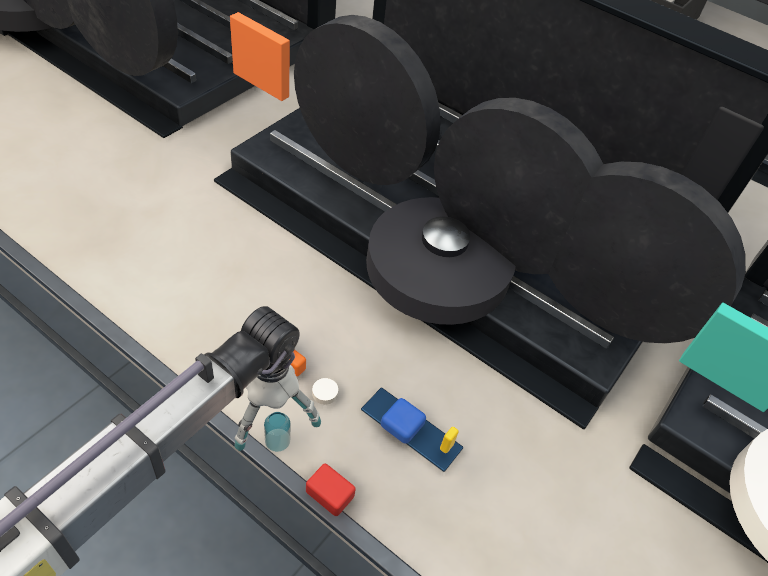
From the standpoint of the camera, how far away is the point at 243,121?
7.333 ft

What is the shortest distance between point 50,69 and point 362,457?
172.6 centimetres

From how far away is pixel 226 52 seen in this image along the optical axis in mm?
2275

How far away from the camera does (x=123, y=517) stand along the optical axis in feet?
7.279

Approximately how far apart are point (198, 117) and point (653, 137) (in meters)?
1.384

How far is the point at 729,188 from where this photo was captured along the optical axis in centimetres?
182.6

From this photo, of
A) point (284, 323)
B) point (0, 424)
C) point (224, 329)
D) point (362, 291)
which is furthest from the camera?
point (0, 424)

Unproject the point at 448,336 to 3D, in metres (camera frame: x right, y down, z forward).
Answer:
(0.165, 0.124, 1.753)

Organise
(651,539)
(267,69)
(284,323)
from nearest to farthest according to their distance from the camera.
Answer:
(284,323) → (267,69) → (651,539)

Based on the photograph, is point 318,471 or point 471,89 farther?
point 471,89

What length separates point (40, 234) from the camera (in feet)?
6.018

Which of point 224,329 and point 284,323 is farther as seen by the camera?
point 224,329

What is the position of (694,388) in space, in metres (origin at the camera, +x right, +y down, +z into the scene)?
(0.742, 0.240, 1.642)

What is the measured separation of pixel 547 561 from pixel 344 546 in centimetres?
98.1

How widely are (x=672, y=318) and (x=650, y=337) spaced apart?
3.59 inches

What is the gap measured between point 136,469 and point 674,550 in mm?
1146

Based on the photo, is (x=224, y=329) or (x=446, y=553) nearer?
(x=446, y=553)

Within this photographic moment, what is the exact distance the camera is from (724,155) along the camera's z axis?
5.835 feet

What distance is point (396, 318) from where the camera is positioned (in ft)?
5.847

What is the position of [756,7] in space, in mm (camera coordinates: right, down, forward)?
(2355, -1773, 4342)

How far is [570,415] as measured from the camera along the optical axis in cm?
163.8

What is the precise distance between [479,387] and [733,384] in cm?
70.1

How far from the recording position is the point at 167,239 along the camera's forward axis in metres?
1.872
